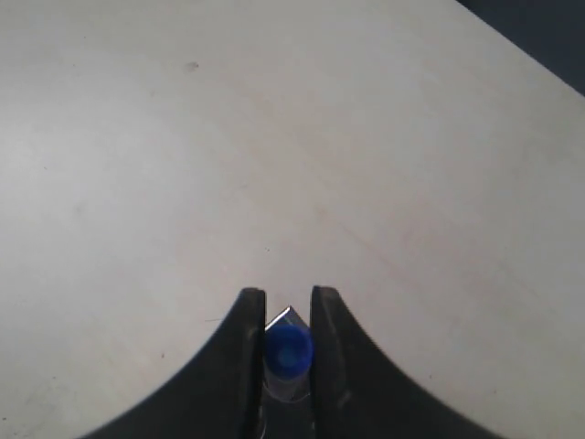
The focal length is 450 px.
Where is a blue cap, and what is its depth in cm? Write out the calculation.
Location: (287, 342)
Edge pixels: (288, 325), (288, 379)
Apparent size = 379 - 325 = 54 px
Physical size ≈ 1.2 cm
Distance = focal length * physical size / apparent size = 450 * 1.2 / 54 = 10.0 cm
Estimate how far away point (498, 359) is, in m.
0.26
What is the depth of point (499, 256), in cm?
27.6
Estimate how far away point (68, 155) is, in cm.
28.2
